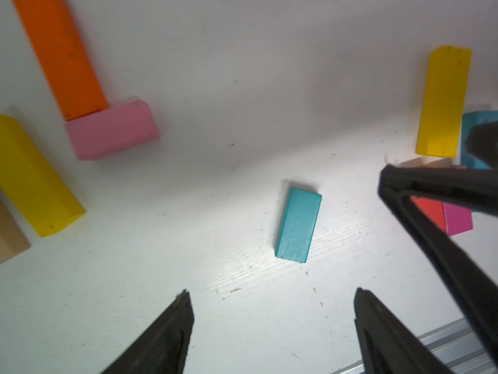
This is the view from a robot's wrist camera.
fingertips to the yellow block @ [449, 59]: 22.2cm.
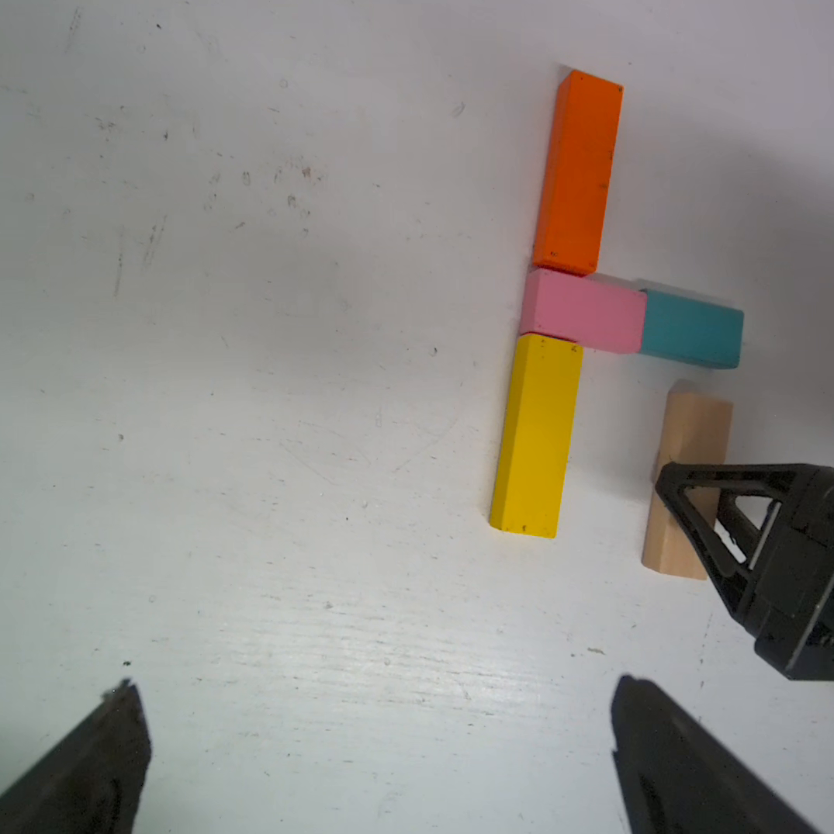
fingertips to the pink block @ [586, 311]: 20.5cm.
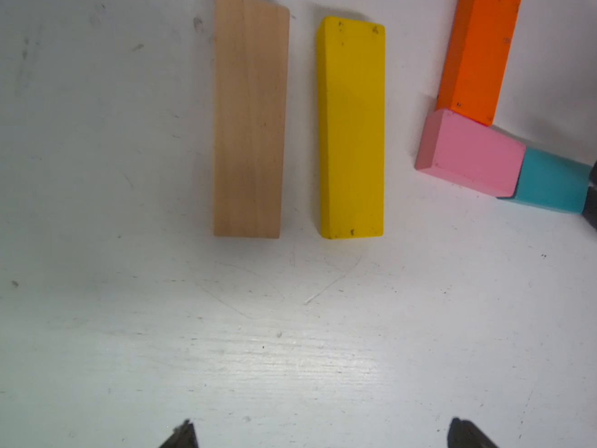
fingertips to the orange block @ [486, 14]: 18.9cm.
